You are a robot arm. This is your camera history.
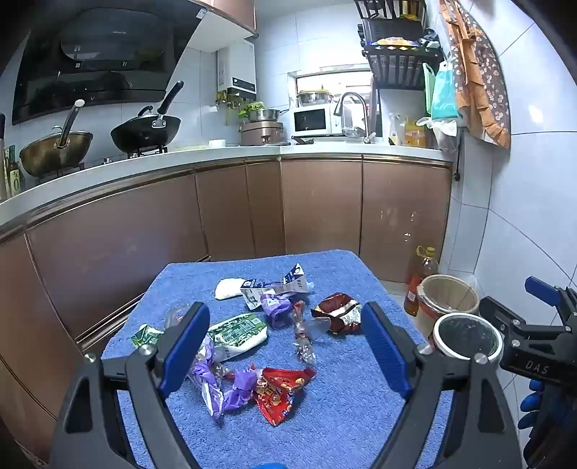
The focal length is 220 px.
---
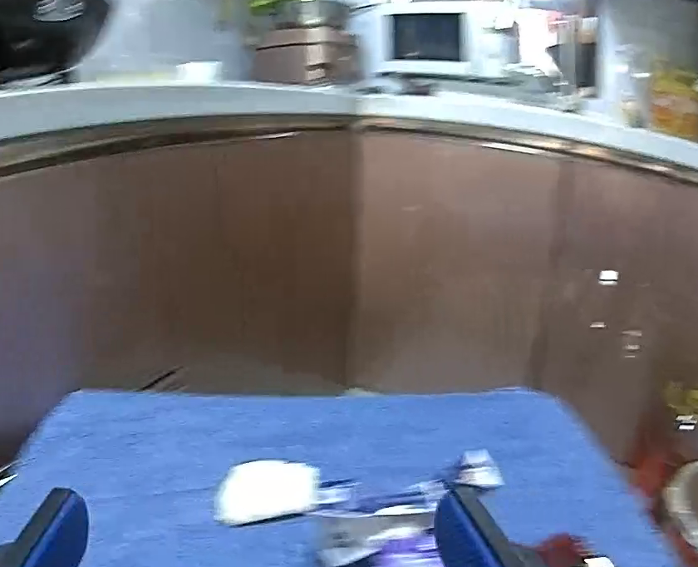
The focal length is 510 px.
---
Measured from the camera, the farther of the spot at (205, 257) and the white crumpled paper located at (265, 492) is the spot at (205, 257).
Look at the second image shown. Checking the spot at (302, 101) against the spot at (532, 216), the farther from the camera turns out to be the spot at (532, 216).
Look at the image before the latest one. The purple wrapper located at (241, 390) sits 226 mm from the camera.
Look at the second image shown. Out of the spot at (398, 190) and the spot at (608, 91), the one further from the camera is the spot at (608, 91).
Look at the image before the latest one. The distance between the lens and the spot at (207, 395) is 218 mm.
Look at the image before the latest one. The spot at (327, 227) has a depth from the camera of 1171 mm.
